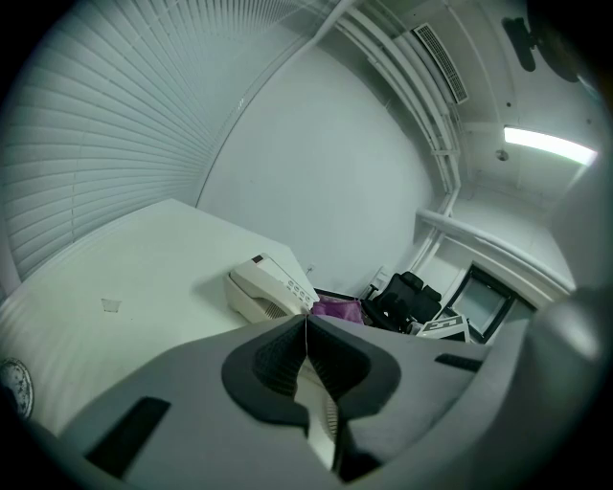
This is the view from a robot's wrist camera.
[INFO] the point at <190, 223> rearward offset from the telephone at <270, 288>: 7.6 inches
[INFO] greater camera distance (the purple cloth at <337, 309>, the point at <384, 277>): The point at <384, 277>
[INFO] camera depth of the point at <418, 195>: 78.3 inches
[INFO] nearer to lens (the point at <174, 227> / the point at <415, 124>): The point at <174, 227>
[INFO] deeper of the point at <394, 205> and the point at <213, 247>: The point at <394, 205>
[INFO] the point at <190, 223> → the purple cloth at <337, 309> length: 20.6 inches
[INFO] d(the telephone at <270, 288>, the point at <174, 227>): 15.0 inches
